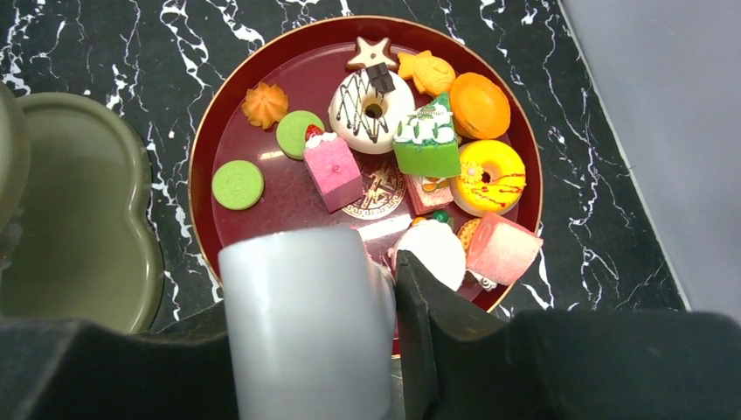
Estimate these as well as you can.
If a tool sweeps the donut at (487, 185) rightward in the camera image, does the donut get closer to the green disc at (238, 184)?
no
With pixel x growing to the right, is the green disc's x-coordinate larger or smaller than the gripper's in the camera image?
smaller
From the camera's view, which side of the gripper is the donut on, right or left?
right
